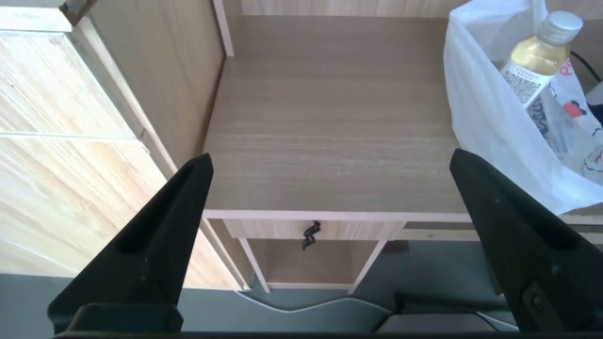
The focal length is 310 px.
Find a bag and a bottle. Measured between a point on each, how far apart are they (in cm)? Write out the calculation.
Bag: at (551, 164), depth ~ 35.5 cm
Bottle: at (539, 56), depth ~ 39.2 cm
Offset in the image plane ~ 14.0 cm
Depth offset = 39.2 - 35.5 = 3.7 cm
Total distance = sqrt(offset in the image plane**2 + depth offset**2) = sqrt(14.0**2 + 3.7**2) = 14.5 cm
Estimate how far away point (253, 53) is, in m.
0.61
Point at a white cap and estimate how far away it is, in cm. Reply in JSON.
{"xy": [560, 28], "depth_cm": 36.5}
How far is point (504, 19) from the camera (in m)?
0.49
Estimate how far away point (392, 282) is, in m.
1.08
